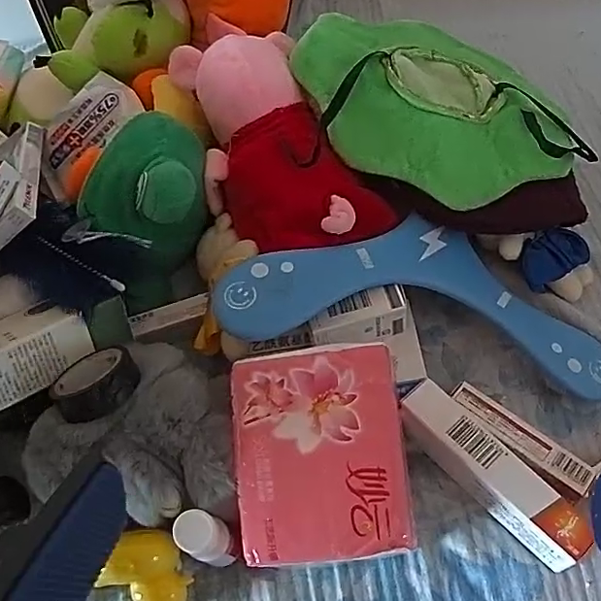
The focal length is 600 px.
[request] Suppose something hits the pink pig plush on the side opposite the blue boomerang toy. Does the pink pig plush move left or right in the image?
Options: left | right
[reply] right
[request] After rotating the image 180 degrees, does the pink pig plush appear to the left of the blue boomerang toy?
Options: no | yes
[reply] no
